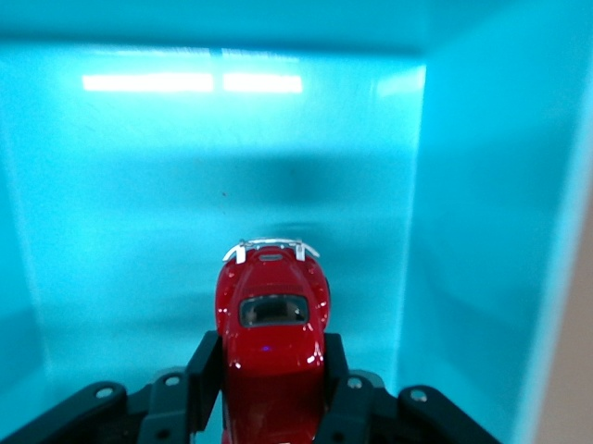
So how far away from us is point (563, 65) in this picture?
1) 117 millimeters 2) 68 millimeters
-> 1
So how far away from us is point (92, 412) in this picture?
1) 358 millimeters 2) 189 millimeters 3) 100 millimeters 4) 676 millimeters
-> 3
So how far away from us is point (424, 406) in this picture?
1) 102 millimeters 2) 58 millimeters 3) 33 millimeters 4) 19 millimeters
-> 1
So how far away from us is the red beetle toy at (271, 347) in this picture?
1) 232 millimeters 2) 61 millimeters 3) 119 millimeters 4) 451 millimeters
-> 3
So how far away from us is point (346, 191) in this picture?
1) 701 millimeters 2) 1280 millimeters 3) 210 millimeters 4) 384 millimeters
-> 3
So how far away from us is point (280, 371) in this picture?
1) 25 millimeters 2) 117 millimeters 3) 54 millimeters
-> 2
